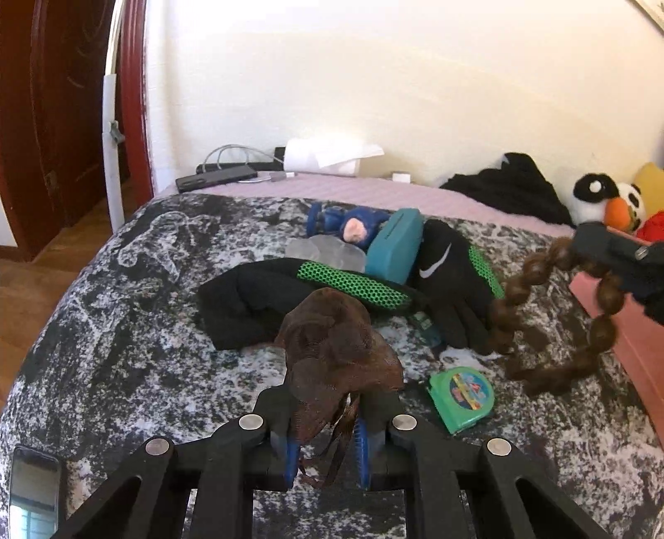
Range to point (131, 157)?
A. 67 cm
B. 138 cm
A
What is the true 3D distance from point (291, 442) to point (442, 299)?
A. 27 cm
B. 18 cm
A
Work out how far point (235, 75) is from the camera's viewpoint.
A. 257 cm
B. 55 cm
C. 119 cm
D. 26 cm
B
Which of point (275, 445) and point (442, 299) is at the greater distance from the camera?
A. point (275, 445)
B. point (442, 299)
B
Please report the distance between the lens and point (505, 105).
A. 21 cm
B. 55 cm
C. 34 cm
D. 89 cm
B
Range to point (367, 144)?
A. 61 cm
B. 132 cm
A
does the camera sit more than 5 cm from point (291, 442)
A. No
B. Yes
B
